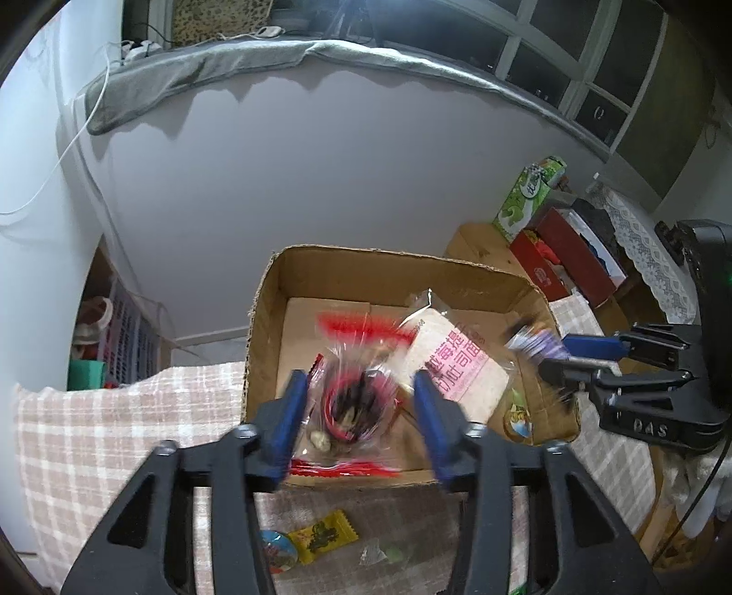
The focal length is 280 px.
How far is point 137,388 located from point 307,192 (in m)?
0.496

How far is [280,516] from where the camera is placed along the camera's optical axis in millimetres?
155

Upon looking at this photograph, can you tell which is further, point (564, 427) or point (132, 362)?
point (132, 362)

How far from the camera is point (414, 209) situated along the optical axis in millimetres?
695

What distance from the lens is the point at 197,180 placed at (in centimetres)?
43.6

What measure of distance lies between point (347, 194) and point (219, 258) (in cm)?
34.3

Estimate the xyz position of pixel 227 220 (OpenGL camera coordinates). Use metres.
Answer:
(-0.290, 0.181, -0.541)

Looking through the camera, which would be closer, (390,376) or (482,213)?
(390,376)

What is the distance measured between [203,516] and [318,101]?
1.884ft

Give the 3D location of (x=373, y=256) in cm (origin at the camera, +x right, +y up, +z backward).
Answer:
(1.0, 3.9, -22.8)

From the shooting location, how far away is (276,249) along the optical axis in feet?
2.178

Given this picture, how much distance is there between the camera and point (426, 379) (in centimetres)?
10.8

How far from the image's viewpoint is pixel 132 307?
1.933 feet

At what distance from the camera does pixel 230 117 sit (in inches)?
14.37

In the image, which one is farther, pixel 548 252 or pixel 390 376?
pixel 548 252

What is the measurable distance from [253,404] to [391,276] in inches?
6.08

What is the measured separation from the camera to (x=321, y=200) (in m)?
0.589

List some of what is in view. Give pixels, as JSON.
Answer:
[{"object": "blurred red-edged clear packet", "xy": [352, 398]}]
